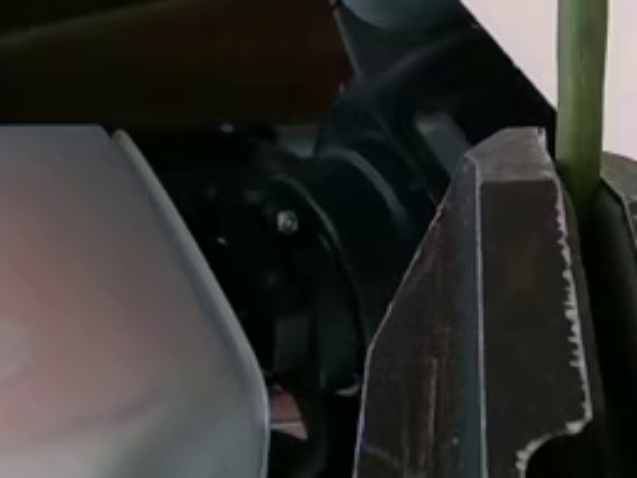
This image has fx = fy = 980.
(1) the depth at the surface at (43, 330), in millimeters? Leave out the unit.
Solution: 264
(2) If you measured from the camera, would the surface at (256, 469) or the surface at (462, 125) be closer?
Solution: surface at (256, 469)
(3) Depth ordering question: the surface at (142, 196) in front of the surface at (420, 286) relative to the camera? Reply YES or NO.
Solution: NO.
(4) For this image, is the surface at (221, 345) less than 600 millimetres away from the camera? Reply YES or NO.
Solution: YES.
